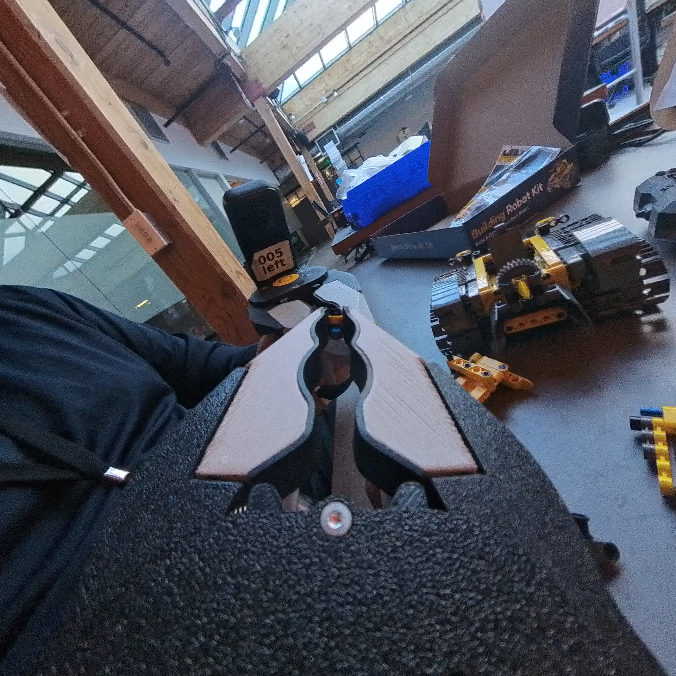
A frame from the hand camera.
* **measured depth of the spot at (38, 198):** 2.68 m
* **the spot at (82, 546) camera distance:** 0.20 m
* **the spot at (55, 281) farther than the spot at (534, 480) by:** 2.38 m
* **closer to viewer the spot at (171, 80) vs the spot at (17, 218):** the spot at (17, 218)
